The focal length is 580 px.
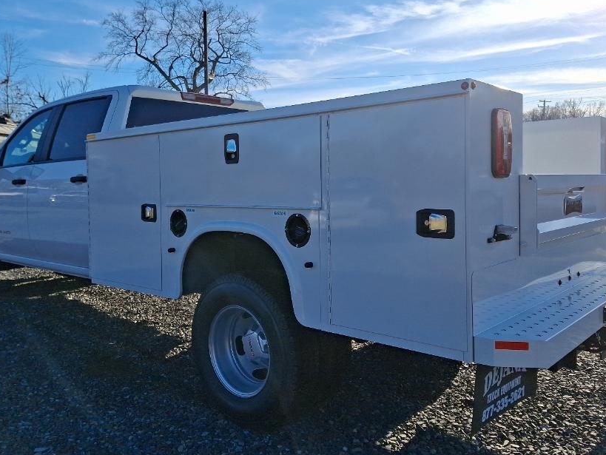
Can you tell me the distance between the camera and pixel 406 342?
2.73m

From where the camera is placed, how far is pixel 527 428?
3.46 meters

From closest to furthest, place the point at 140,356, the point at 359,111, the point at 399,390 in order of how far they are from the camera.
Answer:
the point at 359,111 < the point at 399,390 < the point at 140,356

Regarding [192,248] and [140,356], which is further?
[140,356]

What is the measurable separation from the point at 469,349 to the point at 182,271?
202 centimetres

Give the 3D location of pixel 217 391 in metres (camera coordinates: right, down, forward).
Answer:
(-0.52, 1.00, 3.59)

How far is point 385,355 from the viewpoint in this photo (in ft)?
15.6

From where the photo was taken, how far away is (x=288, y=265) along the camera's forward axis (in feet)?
10.4

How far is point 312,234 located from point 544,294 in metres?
1.28

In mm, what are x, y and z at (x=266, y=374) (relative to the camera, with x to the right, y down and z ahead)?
(-227, 895, 3589)

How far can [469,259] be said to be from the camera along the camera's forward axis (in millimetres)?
2487

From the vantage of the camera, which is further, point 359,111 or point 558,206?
point 558,206

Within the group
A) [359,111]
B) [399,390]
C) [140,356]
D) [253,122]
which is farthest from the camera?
[140,356]

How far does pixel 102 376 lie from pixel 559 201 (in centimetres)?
335

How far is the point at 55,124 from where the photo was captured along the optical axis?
18.4 feet

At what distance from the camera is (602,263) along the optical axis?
13.0 feet

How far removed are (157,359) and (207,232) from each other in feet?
5.28

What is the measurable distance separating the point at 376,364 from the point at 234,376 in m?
1.36

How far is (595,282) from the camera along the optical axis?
3696 millimetres

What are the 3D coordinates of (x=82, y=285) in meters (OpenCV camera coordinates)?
(-2.86, 0.76, 7.54)

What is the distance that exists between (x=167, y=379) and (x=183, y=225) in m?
1.22

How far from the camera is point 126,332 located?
550cm

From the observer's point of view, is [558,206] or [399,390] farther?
[399,390]
